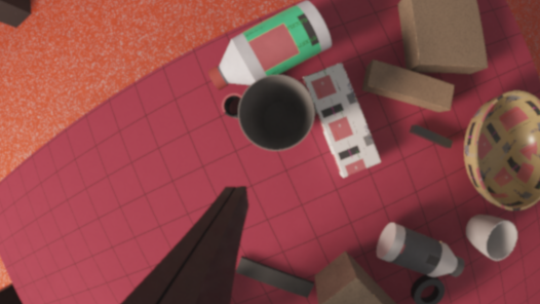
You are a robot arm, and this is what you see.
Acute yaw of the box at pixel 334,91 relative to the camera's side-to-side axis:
68 degrees
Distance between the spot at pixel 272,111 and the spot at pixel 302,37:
0.111 metres
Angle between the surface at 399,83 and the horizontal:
0 degrees
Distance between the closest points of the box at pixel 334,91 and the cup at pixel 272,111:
0.016 metres
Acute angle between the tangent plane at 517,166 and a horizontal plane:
41 degrees
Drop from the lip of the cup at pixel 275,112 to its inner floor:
0.112 metres
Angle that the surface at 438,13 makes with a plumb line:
90 degrees
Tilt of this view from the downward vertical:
6 degrees
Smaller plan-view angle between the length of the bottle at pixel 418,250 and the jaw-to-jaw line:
25 degrees
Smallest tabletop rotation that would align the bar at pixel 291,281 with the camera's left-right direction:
21 degrees
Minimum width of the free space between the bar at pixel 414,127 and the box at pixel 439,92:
0.029 metres
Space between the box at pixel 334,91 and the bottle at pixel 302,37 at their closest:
0.018 metres
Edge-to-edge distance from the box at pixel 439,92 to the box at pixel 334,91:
0.018 metres
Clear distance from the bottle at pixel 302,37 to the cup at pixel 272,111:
0.018 metres
